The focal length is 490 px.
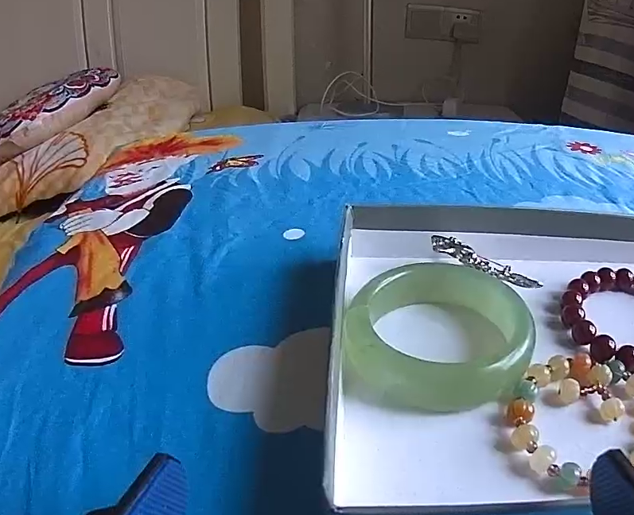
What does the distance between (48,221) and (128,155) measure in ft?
0.424

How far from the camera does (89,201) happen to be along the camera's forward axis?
1.214 ft

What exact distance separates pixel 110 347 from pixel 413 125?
368 mm

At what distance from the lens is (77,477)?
158 millimetres

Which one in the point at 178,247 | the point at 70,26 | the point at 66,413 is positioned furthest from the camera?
the point at 70,26

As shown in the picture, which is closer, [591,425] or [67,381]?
[591,425]

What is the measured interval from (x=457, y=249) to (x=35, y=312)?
23.4cm

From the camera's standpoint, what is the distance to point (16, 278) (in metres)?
0.283

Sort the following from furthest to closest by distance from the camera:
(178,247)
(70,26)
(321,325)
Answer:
(70,26)
(178,247)
(321,325)

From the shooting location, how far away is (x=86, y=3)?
3.301 feet

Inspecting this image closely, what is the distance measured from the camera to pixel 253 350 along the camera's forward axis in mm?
212

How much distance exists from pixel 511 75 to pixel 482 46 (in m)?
0.107

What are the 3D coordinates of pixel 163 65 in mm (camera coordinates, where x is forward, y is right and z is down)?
(1097, -383, -472)

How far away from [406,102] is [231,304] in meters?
0.983

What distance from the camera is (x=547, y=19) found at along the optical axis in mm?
1018

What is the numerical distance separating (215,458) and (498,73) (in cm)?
118.0

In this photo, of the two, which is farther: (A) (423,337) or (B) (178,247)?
(B) (178,247)

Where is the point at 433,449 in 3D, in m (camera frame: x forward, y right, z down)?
(0.157, 0.039, 0.066)

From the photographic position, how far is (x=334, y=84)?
3.582ft

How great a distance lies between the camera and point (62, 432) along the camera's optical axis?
0.176m

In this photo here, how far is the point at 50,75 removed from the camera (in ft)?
3.594

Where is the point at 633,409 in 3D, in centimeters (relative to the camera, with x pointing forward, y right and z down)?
(15.8, 12.5, 5.8)

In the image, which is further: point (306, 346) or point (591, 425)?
point (306, 346)
